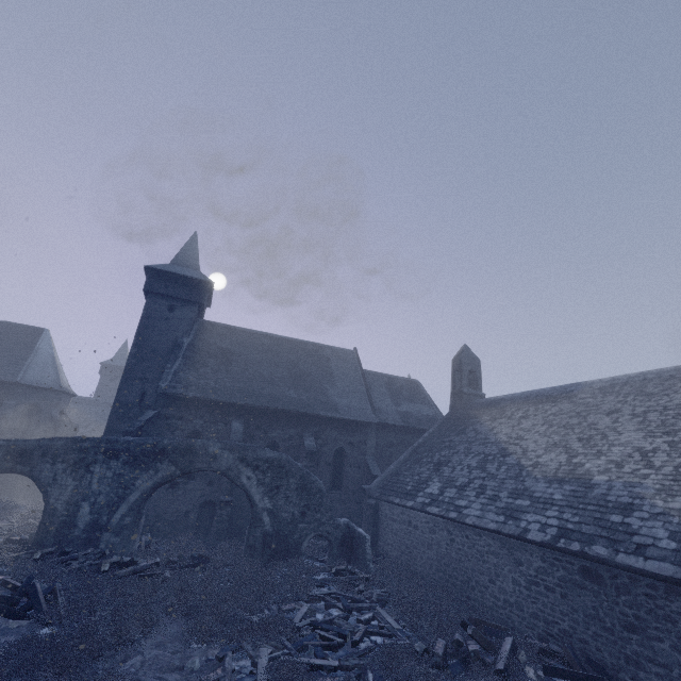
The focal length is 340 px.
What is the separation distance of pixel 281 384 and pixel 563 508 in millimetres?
16193

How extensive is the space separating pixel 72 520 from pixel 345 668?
11493mm

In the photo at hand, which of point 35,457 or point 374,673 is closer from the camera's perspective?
point 374,673

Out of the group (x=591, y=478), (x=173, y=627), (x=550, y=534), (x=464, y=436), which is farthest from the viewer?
(x=464, y=436)

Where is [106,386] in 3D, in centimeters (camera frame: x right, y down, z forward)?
(-3560, 706, 5191)

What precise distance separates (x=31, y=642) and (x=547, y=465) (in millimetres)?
15526

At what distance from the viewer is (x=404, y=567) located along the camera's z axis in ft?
50.3

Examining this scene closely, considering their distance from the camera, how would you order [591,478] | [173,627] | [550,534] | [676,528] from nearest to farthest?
[676,528]
[173,627]
[550,534]
[591,478]

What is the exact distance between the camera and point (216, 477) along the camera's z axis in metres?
18.5

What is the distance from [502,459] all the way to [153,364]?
20067 mm

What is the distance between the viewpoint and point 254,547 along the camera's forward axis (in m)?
14.4

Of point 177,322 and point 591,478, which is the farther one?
point 177,322

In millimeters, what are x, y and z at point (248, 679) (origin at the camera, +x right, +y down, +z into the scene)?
(-1890, 6959, 6992)

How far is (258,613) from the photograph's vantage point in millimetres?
10023

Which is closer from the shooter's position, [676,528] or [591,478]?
[676,528]

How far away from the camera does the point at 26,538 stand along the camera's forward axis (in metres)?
13.4

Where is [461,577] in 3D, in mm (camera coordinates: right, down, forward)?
(4420, 8664, 12461)

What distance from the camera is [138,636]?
26.8 ft

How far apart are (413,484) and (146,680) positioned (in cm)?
1322

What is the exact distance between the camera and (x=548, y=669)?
814cm

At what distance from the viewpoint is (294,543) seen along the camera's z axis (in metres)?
14.9

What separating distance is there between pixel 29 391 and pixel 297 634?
25.6 m

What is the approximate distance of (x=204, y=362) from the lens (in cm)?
2148
